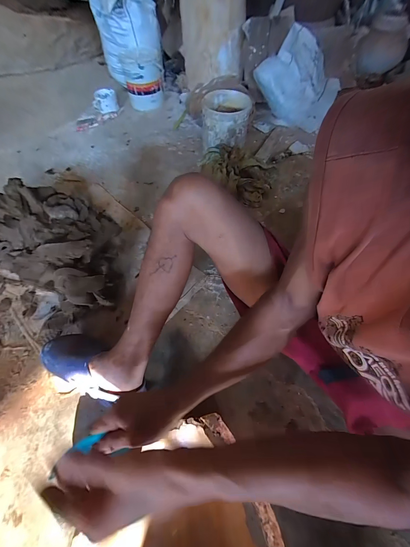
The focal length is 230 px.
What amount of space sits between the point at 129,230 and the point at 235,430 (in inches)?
24.94

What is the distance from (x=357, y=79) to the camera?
1166mm

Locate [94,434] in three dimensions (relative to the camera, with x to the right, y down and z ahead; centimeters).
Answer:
(-15.6, 22.7, 33.0)

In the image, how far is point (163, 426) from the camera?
1.100 ft

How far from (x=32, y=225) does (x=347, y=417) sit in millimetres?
788

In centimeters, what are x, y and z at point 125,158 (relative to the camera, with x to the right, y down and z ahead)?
(-33.4, -48.4, 98.3)

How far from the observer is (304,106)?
1.029 meters

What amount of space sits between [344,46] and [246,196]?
0.979m

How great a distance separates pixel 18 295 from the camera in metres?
0.678

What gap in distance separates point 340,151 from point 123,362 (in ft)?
1.587

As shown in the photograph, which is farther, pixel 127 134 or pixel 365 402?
pixel 127 134

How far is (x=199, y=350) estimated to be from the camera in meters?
0.602

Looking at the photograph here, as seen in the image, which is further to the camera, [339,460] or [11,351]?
[11,351]

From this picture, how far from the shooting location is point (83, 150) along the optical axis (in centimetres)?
101.0

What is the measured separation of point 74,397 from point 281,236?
2.413ft

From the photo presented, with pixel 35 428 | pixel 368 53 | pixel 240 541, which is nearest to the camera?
pixel 240 541

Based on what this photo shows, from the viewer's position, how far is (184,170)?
94.1 cm

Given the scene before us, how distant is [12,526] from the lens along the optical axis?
0.449 metres

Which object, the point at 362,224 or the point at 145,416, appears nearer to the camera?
the point at 362,224

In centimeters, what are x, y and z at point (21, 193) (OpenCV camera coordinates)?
(-45.4, -19.7, 58.0)

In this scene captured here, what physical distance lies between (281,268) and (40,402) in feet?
2.071

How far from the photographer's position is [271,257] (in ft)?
1.562

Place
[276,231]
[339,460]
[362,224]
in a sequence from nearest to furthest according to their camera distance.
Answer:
[362,224] → [339,460] → [276,231]
